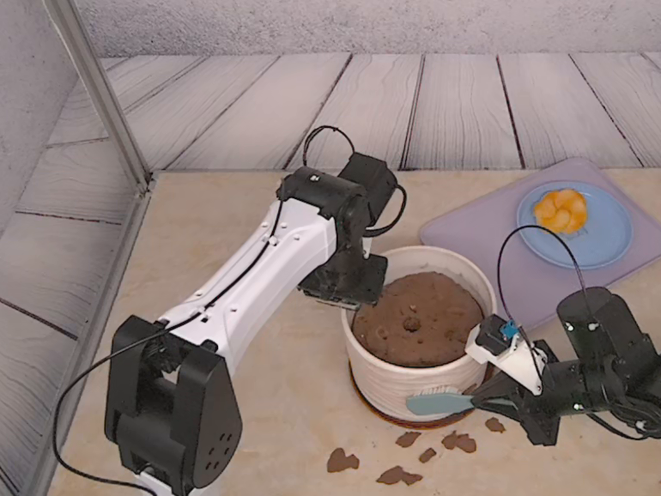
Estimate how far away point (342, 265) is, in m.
0.72
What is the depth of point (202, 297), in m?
0.53
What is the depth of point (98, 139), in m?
1.14
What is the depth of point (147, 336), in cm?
49.2
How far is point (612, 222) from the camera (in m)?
1.14
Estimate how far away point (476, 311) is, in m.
0.91
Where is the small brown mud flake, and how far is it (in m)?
(395, 474), 0.870 m
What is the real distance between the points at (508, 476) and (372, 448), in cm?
18.7
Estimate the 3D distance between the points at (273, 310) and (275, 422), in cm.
40.9
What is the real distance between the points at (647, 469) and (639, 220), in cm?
44.4
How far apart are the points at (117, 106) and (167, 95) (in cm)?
9.2
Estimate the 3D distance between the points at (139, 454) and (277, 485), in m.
0.38
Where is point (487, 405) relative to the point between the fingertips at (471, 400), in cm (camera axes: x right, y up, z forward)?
1.7, -0.2, -1.4
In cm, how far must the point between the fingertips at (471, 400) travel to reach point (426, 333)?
13.7
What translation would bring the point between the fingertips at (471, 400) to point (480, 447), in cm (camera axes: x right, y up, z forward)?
2.3, -10.0, 12.5
